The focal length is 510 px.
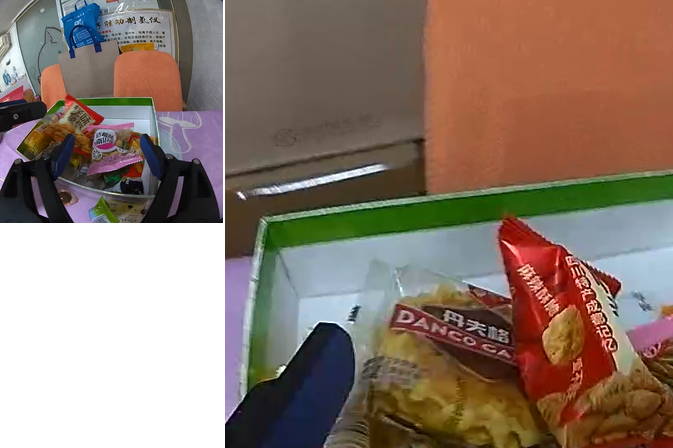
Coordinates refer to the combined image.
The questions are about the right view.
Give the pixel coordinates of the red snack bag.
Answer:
[580, 355]

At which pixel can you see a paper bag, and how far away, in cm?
(272, 21), 55.4 cm

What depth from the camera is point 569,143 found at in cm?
57.3

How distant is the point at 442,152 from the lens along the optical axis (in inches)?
22.10

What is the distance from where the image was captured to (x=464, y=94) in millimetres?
535

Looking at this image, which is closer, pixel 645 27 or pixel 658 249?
pixel 658 249

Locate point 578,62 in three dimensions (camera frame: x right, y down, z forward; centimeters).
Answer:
(14.0, -17.9, 53.4)

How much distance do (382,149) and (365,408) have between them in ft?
1.762

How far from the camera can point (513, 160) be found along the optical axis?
1.884 ft

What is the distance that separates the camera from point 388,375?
0.197 meters

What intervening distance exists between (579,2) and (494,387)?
0.457 m

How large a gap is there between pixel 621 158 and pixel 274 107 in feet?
1.443

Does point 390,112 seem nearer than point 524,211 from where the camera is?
No

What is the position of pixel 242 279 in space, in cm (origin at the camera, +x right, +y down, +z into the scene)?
(-13.9, 3.8, 32.5)

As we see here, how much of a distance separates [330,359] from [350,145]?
1.984 ft

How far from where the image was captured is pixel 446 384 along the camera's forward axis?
0.625 ft

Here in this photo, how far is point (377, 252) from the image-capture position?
294mm

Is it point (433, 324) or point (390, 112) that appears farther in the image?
point (390, 112)

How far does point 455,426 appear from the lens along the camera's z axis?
0.591 feet
